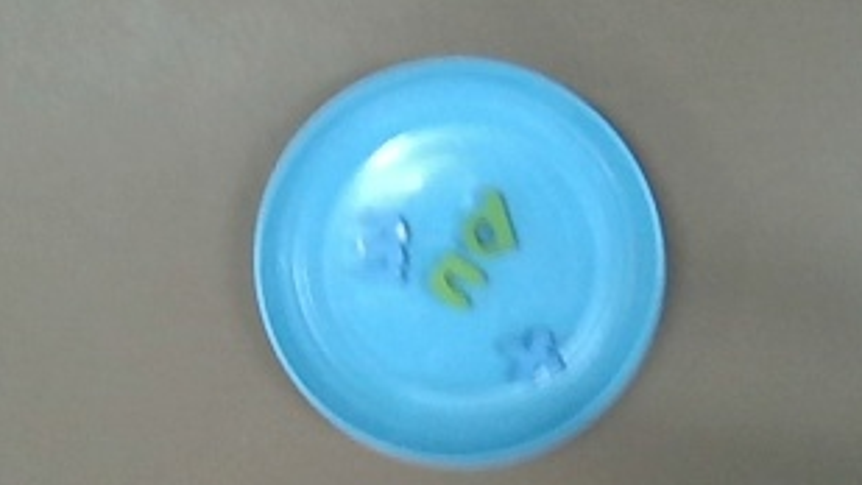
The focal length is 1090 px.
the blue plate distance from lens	21.5 inches
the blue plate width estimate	7.9 inches
